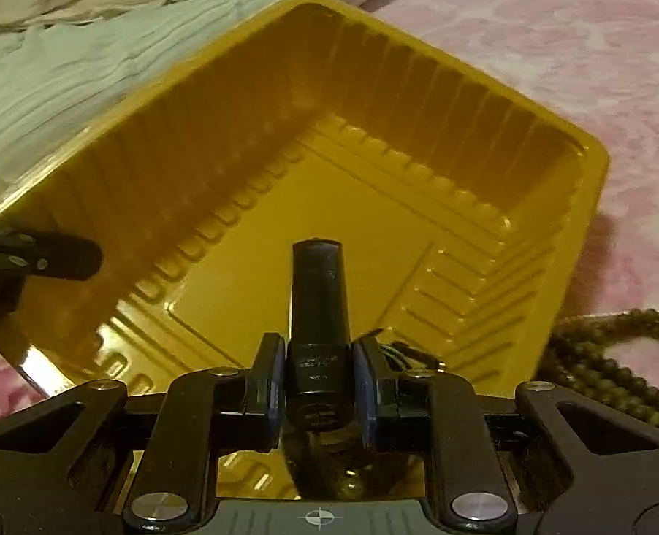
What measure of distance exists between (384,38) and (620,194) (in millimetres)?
180

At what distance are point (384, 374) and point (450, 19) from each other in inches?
25.31

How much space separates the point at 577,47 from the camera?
508 millimetres

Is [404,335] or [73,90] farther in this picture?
[73,90]

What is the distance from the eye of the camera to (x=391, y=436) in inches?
3.61

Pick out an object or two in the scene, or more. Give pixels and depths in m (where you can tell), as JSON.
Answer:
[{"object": "strap", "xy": [317, 298]}, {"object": "tray", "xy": [576, 166], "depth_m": 0.270}]

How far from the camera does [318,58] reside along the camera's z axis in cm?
31.9

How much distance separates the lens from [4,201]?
19.2 centimetres

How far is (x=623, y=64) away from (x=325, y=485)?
504 millimetres

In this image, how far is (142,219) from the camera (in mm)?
258

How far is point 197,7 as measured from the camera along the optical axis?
0.521 m

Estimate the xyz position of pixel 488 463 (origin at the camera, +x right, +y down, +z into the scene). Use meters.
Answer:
(0.021, 0.027, 0.068)

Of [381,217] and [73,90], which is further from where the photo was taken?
[73,90]

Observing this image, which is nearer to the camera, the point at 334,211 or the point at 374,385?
the point at 374,385

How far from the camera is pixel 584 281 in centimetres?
27.0

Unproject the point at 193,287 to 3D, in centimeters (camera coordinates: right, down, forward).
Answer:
(-6.5, 1.0, 25.8)

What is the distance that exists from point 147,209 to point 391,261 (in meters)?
0.127

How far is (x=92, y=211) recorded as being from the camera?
23.1 centimetres
